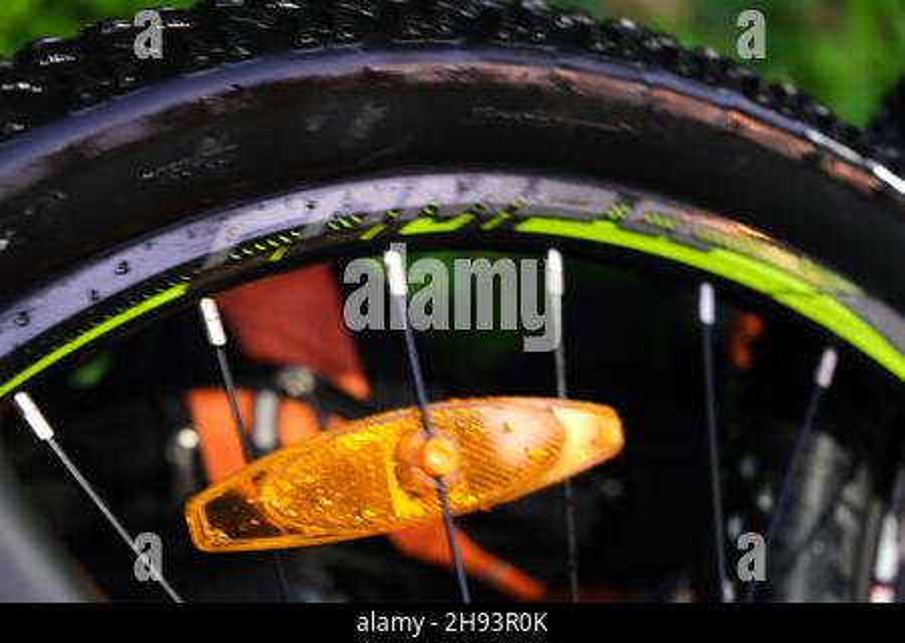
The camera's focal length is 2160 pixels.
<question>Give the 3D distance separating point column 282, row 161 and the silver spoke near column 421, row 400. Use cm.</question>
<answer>Around 7.2 cm</answer>
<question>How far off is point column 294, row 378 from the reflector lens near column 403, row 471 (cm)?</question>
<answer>Around 12.3 cm</answer>
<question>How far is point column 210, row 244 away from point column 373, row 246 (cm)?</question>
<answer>Around 4.0 cm</answer>
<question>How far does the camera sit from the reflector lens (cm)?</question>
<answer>Around 51.1 cm</answer>
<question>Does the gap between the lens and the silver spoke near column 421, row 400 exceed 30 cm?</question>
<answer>Yes</answer>
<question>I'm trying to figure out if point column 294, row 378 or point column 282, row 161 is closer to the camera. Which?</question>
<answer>Point column 282, row 161</answer>
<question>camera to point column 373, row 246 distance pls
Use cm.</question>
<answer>Around 49.8 cm</answer>
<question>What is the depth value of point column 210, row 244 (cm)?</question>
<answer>Around 47.9 cm</answer>
